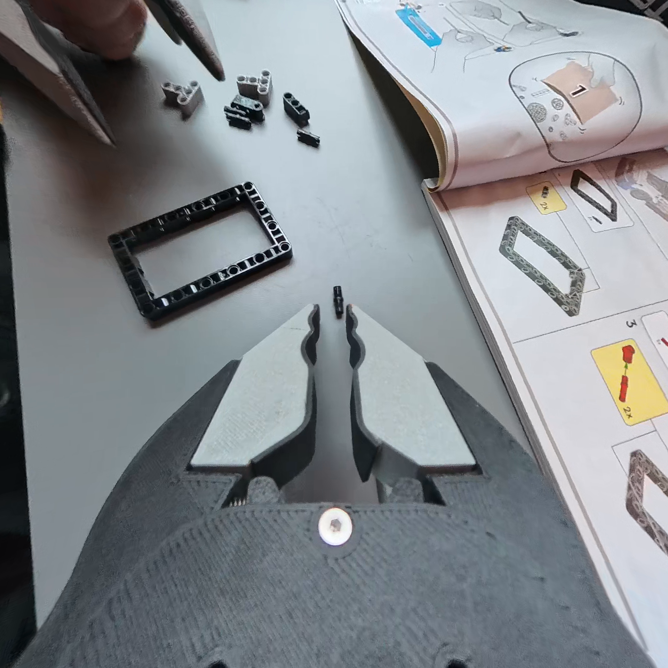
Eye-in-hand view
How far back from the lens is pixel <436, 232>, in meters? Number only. 0.182
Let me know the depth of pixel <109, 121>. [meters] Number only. 0.190
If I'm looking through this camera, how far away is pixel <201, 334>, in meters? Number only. 0.153
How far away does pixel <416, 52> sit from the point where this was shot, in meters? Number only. 0.204
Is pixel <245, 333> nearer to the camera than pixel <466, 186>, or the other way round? pixel <245, 333>
